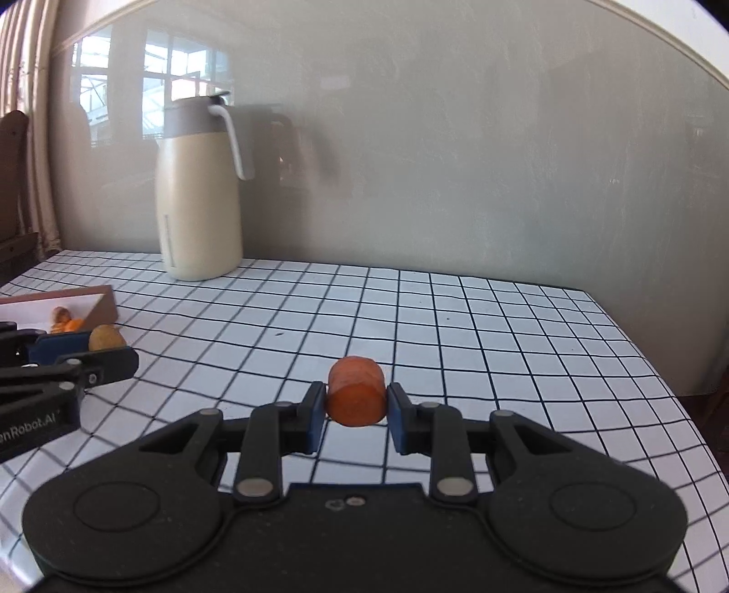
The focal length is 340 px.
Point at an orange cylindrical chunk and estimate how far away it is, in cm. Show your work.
Pixel: (356, 397)
Edges: (327, 391), (386, 391)
Span in the image = 386 − 327 = 59 px
Real span ≈ 2.3 cm
Depth = focal length × real span / span in the image = 340 × 2.3 / 59 = 13.3 cm
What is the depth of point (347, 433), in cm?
24.2
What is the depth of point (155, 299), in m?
0.414
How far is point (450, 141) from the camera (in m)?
0.455
